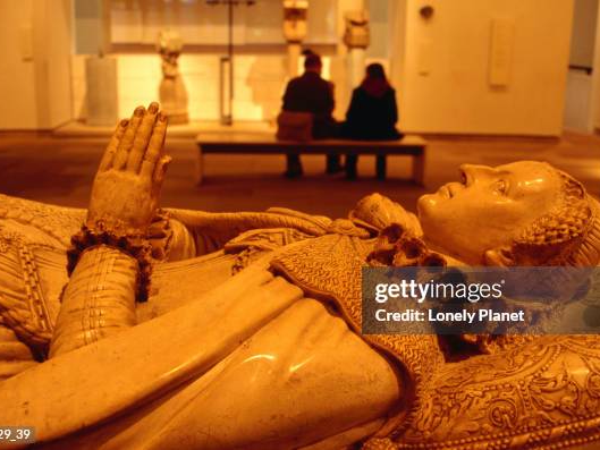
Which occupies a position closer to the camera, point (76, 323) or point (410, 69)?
point (76, 323)

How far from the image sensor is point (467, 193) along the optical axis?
2.47 m

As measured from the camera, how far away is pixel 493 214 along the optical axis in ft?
7.88

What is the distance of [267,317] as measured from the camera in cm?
209

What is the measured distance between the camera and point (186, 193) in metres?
8.24

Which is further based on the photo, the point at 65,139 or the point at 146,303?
the point at 65,139

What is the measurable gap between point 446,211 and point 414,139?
675cm

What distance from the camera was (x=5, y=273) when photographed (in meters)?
2.39

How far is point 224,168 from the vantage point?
391 inches

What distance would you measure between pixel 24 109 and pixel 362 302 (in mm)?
11389

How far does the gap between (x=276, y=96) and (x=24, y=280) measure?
39.7ft

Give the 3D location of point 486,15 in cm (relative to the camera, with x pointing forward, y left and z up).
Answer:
(1299, -297, 335)

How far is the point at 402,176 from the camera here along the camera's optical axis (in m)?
9.67

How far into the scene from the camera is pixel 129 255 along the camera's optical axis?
2.50m

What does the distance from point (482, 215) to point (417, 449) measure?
714 millimetres

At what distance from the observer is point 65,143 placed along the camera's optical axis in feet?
39.0

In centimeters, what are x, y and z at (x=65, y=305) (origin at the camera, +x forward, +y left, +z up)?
(225, 65, -22)

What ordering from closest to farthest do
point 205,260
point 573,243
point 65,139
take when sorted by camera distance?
point 573,243 < point 205,260 < point 65,139

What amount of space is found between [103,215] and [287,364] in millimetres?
874

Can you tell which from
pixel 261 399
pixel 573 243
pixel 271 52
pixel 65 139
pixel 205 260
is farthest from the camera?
pixel 271 52

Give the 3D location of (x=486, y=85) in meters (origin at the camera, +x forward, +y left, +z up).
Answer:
(13.27, -3.04, 2.28)

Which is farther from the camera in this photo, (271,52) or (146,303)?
(271,52)

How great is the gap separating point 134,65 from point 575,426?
12844 millimetres
